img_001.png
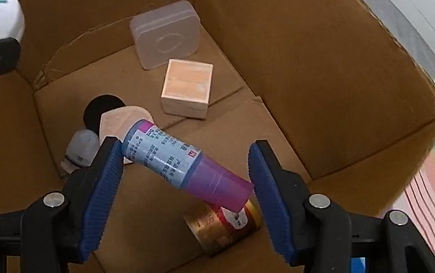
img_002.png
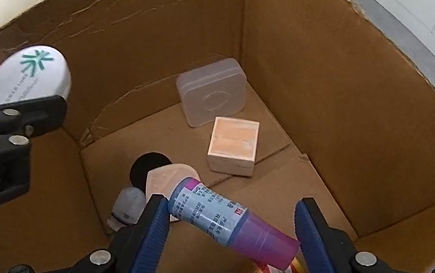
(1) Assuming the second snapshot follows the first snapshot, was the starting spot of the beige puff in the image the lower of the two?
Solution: no
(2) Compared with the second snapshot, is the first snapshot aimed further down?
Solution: yes
